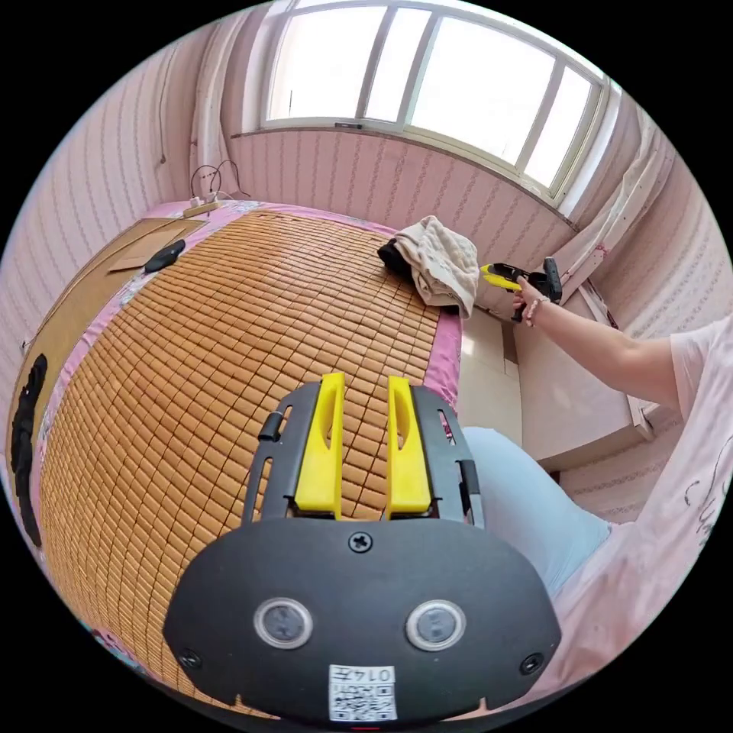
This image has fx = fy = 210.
What depth does the camera see pixel <366, 286> at?
Pixel <366, 286> sits about 0.515 m away.

Estimate the true distance between pixel <366, 286> and pixel <266, 376>.
About 0.327 m, straight-line.

Compute the norm of the vector from pixel <312, 253> to pixel <464, 259>.
Roughly 0.441 m in a straight line.

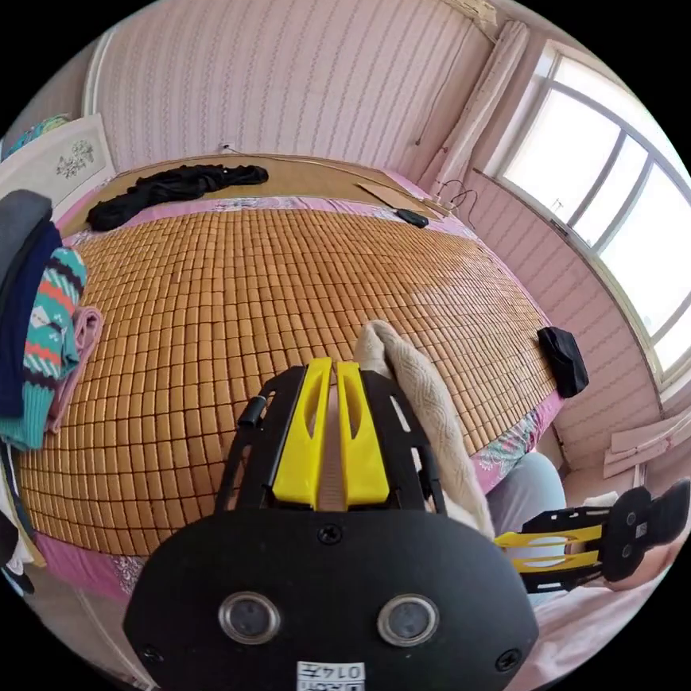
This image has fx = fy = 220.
What depth does the camera see pixel <192, 265> at?
Pixel <192, 265> sits about 0.419 m away.

Estimate the true distance between pixel <189, 236> and pixel <453, 199>.
About 2.064 m, straight-line.

Compute the norm of the vector from pixel <522, 242> to pixel <429, 198>.
Roughly 0.766 m in a straight line.

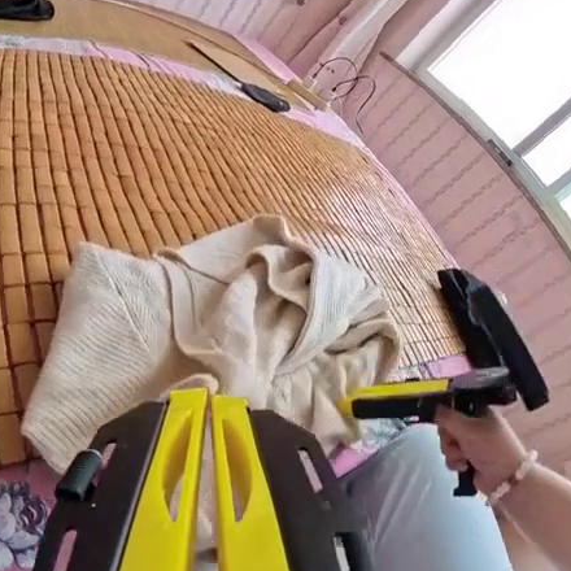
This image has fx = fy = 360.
What depth does the camera see pixel <266, 532> at?
Pixel <266, 532> sits about 0.064 m away.

Estimate the true distance between pixel <367, 120> and pixel <238, 112>.
About 1.360 m, straight-line.

Compute the norm of the vector from pixel <26, 192> to pixel <483, 123>.
Roughly 2.063 m in a straight line.

